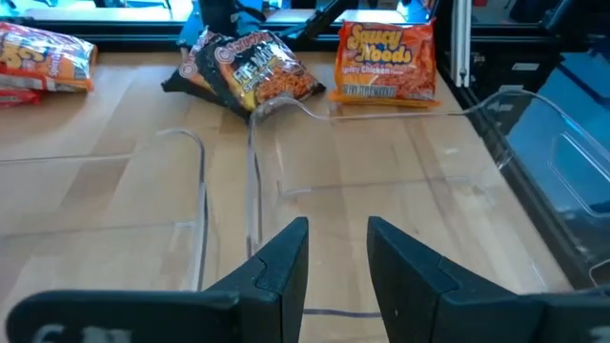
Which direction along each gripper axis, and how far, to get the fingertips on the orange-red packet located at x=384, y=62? 8.6 centimetres right; 5.6 centimetres up; 32.0 centimetres forward
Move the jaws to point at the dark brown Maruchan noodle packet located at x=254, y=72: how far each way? 7.5 centimetres left; 4.4 centimetres up
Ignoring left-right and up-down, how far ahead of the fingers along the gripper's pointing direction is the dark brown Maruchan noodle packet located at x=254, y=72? 29.4 centimetres
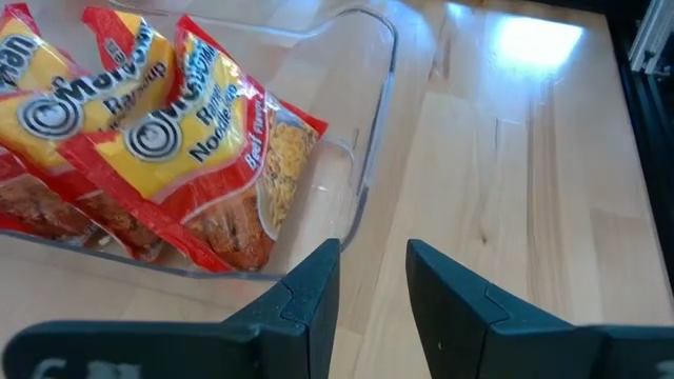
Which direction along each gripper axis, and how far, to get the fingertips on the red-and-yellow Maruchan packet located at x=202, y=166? 8.2 centimetres left; 0.8 centimetres up; 7.5 centimetres forward
